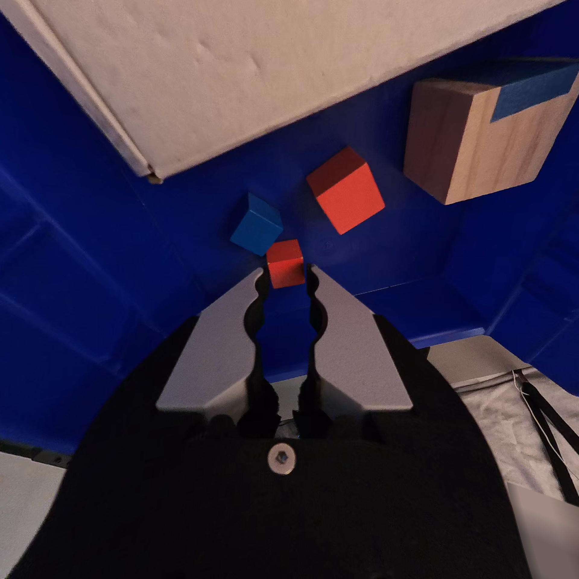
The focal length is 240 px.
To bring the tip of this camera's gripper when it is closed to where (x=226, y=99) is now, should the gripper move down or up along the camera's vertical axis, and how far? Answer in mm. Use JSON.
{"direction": "up", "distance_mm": 31}

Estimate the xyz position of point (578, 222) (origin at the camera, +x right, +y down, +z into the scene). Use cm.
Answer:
(12.3, -2.9, 10.4)

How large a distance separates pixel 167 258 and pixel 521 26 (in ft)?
0.619

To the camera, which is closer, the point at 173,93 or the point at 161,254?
the point at 173,93

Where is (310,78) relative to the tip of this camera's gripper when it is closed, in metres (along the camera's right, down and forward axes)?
(0.006, -0.036, -0.095)

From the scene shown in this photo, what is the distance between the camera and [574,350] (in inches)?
4.77

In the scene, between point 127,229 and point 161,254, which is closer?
point 127,229

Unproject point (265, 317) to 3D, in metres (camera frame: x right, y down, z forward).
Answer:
(-0.020, 0.023, 0.201)

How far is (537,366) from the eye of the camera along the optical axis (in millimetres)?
142

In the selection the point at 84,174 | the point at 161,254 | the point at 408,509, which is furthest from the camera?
the point at 161,254

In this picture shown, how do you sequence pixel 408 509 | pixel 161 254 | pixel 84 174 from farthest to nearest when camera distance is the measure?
pixel 161 254, pixel 84 174, pixel 408 509

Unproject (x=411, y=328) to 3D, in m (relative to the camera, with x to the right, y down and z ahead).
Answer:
(0.086, 0.027, 0.172)

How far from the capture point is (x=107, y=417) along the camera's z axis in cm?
6.2

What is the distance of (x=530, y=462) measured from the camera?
1.108 feet

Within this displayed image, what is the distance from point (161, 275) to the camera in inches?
5.09

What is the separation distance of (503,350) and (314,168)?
1.195 feet

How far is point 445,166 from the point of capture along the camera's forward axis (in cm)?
9.9

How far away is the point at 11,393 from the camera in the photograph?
0.198ft

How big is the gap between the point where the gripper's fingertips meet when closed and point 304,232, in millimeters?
23

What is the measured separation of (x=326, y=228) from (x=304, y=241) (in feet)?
0.052

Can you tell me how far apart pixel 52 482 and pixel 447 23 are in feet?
10.953

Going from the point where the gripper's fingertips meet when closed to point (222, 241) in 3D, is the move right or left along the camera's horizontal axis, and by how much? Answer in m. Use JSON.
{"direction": "left", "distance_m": 0.040}

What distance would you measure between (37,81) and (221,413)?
0.121 m

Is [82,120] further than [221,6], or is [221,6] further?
[82,120]

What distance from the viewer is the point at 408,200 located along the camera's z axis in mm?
147

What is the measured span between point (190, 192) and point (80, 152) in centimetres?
4.3

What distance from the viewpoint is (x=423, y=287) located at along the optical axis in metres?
0.192
